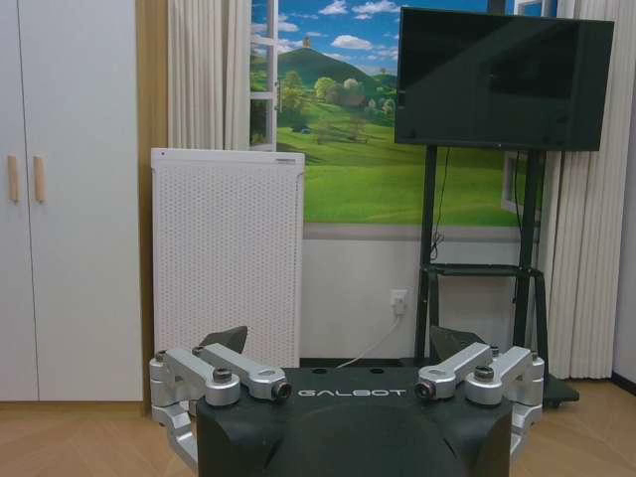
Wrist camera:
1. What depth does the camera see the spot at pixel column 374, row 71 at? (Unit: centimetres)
190.9 cm
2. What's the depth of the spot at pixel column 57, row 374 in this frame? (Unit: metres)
1.500 m
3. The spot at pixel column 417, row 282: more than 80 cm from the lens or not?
Yes
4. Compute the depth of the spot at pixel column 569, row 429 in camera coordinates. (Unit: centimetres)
157.3 cm
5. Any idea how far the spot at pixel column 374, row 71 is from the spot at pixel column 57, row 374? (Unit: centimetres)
191.1 cm
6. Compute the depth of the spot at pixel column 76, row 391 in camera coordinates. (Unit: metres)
1.512 m
